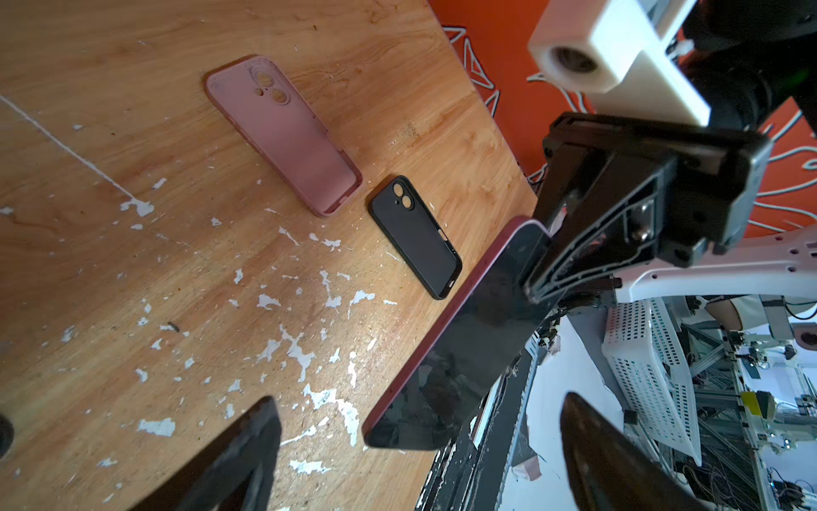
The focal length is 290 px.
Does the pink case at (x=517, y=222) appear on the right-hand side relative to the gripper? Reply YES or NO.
YES

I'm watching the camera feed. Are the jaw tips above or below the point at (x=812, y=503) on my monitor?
The jaw tips appear above the point at (x=812, y=503) in the photo.

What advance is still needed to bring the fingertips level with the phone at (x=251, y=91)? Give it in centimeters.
Around 24.7 centimeters forward.

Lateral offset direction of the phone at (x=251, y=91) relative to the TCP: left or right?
Left, judging by the image.

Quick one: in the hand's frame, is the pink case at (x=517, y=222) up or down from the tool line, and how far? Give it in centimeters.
Shift 3.4 centimeters up.

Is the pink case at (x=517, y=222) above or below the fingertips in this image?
In the image, the pink case at (x=517, y=222) is above the fingertips.

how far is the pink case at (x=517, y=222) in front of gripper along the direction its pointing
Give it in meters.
About 0.069 meters.

